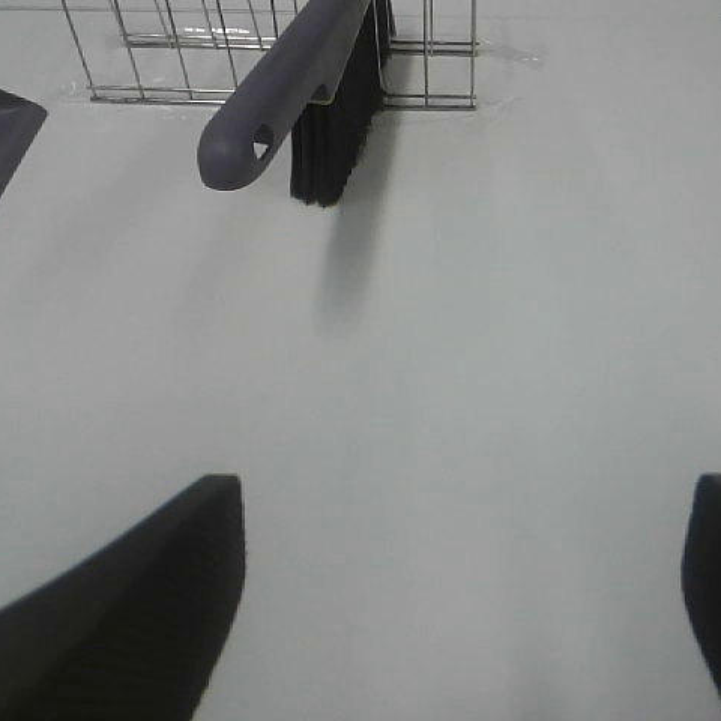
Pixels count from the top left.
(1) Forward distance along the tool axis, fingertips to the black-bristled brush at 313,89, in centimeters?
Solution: Approximately 31.0 centimeters.
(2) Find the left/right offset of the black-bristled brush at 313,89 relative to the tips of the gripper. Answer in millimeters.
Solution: About 73 millimeters to the left, I think.
